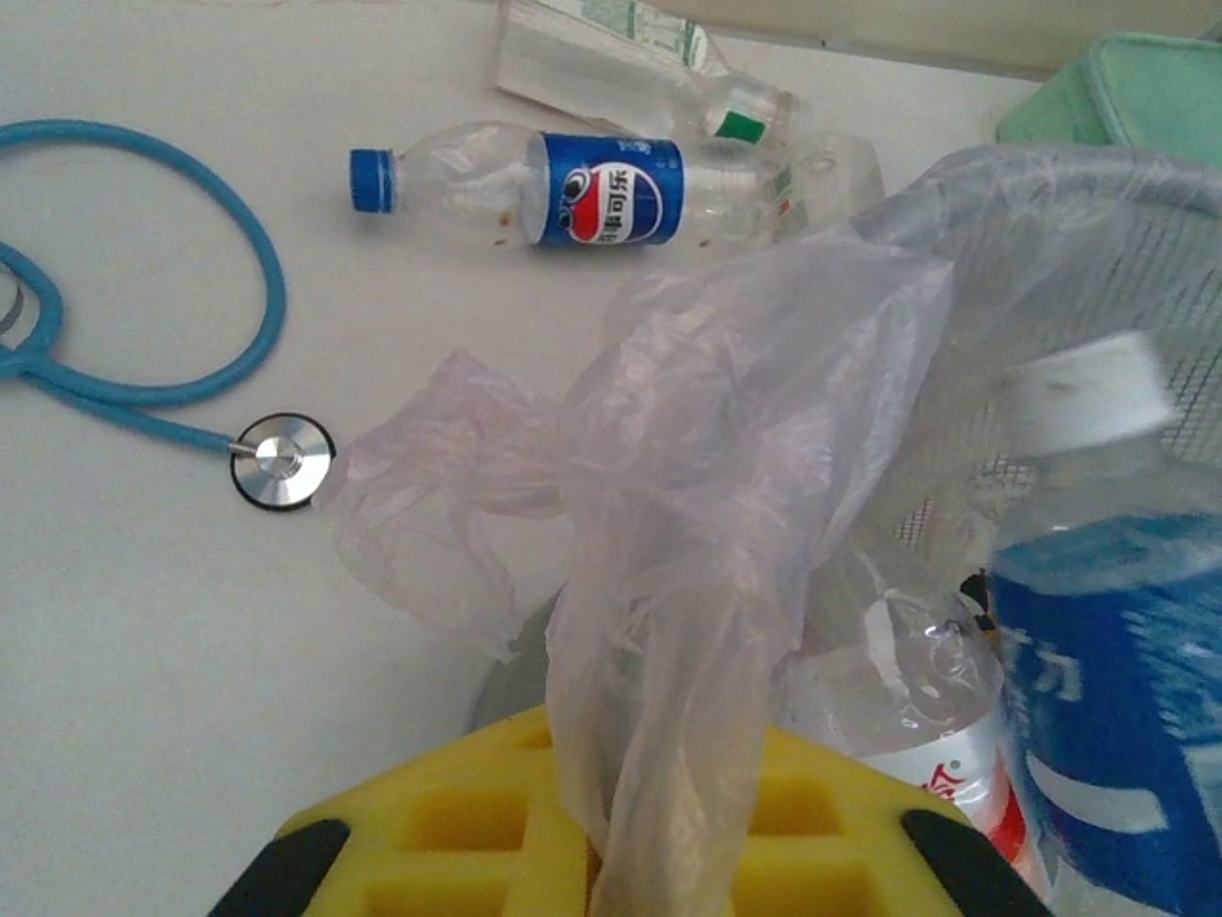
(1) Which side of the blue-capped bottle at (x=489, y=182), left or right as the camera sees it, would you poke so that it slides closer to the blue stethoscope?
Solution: right
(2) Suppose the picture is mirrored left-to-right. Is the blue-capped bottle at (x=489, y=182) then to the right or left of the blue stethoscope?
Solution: left
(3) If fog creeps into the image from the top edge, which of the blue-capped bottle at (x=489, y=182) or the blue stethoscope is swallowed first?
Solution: the blue-capped bottle
